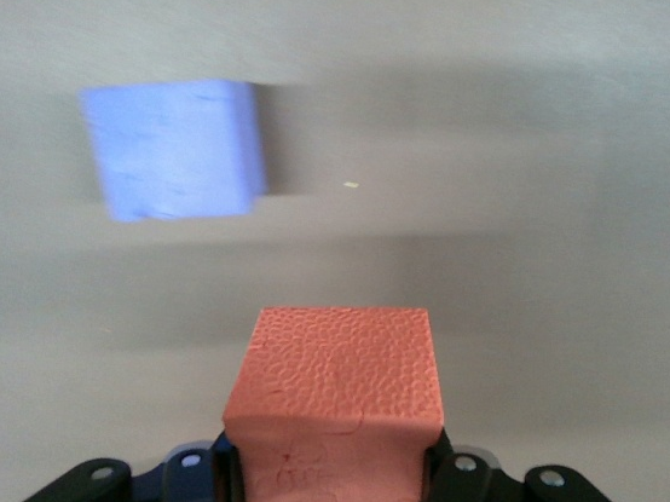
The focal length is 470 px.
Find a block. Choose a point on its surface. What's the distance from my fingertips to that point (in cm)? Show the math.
Where the fingertips would meet: at (339, 437), depth ≈ 16.4 cm
Block: at (175, 145), depth ≈ 20.4 cm
Forward = object depth - fingertip depth = 20.4 - 16.4 = 4.0 cm
Right of the fingertips ≈ -7.4 cm
Down from the fingertips ≈ -11.2 cm
Straight-line distance = √(forward² + right² + down²) = √(4.0² + (-7.4)² + (-11.2)²) = 14.0 cm
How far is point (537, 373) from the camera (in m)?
0.328
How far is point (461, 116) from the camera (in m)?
0.262
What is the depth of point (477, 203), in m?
0.281
